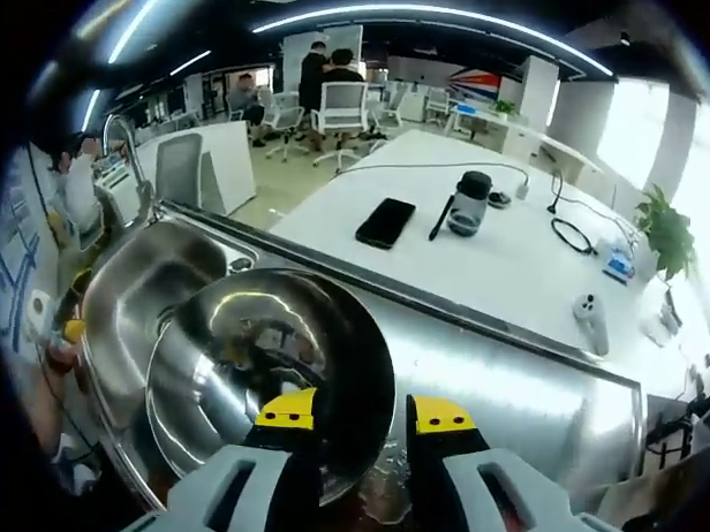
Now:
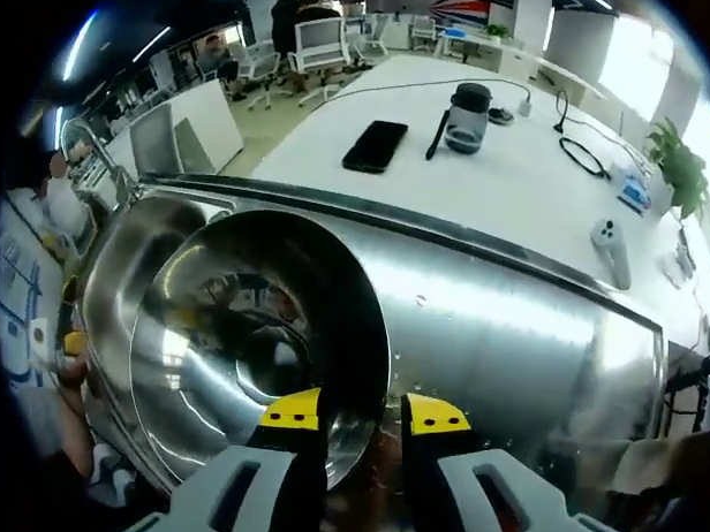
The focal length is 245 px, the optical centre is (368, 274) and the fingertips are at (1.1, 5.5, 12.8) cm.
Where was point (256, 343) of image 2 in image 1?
[270, 379]
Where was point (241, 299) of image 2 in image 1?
[267, 339]
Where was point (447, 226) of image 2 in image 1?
[441, 301]
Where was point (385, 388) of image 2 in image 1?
[386, 433]
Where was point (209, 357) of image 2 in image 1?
[224, 381]
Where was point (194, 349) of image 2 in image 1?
[216, 373]
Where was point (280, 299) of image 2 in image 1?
[303, 345]
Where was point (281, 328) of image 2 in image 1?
[296, 371]
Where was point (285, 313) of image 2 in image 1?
[304, 357]
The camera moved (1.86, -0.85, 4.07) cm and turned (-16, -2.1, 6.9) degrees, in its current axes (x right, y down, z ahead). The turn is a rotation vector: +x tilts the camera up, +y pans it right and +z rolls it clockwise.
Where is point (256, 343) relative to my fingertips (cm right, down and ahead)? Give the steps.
In image 1: (270, 379)
Lens distortion: large, but it mostly cancels out here
Corrected for the turn = (270, 379) rotated by (16, 2.1, -6.9) degrees = (296, 314)
Disparity in x = 296 - 256 = 40 px
Pixels from centre = 296 - 368 = -72 px
Depth = (focal length * move right - pixels from centre * move ahead) / disparity = (245 * 1.86 - (-72) * 4.07) / 40 = (455.7 - (-293.04)) / 40 = 748.74 / 40 = 18.7 cm
Right of the camera ≈ -9.6 cm
Down from the camera ≈ 5.9 cm
From the fingertips = (right, down, depth) - fingertips = (-9.6, 5.9, 18.7) - (1.1, 5.5, 12.8) = (-10.7, 0.4, 5.9) cm
Between the fingers? no
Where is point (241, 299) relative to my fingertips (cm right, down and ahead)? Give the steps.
In image 1: (267, 339)
Lens distortion: too large to triangulate
Depth ≈ 17.0 cm
Right of the camera ≈ -9.8 cm
Down from the camera ≈ 2.0 cm
From the fingertips = (right, down, depth) - fingertips = (-9.8, 2.0, 17.0) - (1.1, 5.5, 12.8) = (-10.9, -3.5, 4.2) cm
Between the fingers? no
